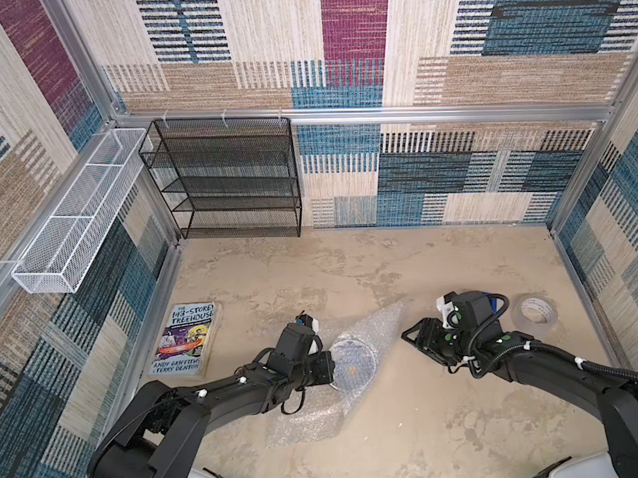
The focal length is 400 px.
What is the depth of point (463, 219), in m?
1.26
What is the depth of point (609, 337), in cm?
103.8
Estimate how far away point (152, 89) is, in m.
0.91
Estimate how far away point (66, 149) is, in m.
0.81
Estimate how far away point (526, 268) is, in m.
1.14
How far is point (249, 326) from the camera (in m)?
1.02
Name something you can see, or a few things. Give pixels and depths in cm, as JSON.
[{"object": "colourful treehouse book", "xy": [187, 329], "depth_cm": 99.2}, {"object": "white wire mesh basket", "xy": [64, 250], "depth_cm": 72.9}, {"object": "black wire shelf rack", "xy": [218, 177], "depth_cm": 112.1}]
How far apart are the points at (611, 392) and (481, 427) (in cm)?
42.6
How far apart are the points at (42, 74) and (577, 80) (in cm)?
111.5
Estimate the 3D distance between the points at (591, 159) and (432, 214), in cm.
44.4
